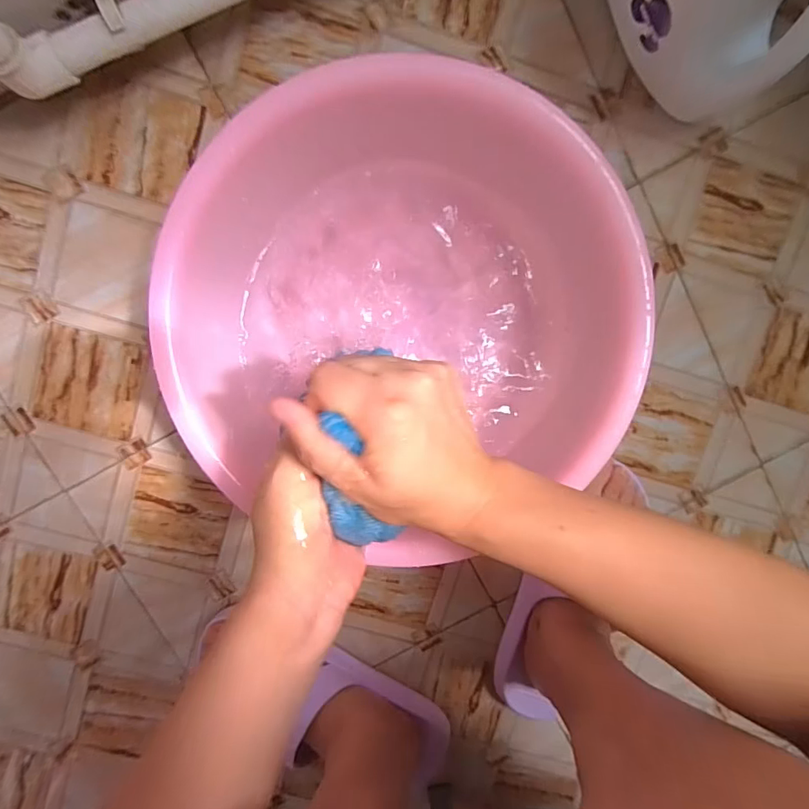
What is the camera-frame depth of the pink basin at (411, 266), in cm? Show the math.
Edge pixels: (148, 286), (655, 286)
Physical span across the view ≈ 40.1 cm
Span in pixels = 655 - 148 = 507 px
Focal length ≈ 470 px
Depth = focal length × physical span / span in pixels = 470 × 40.1 / 507 = 37.2 cm
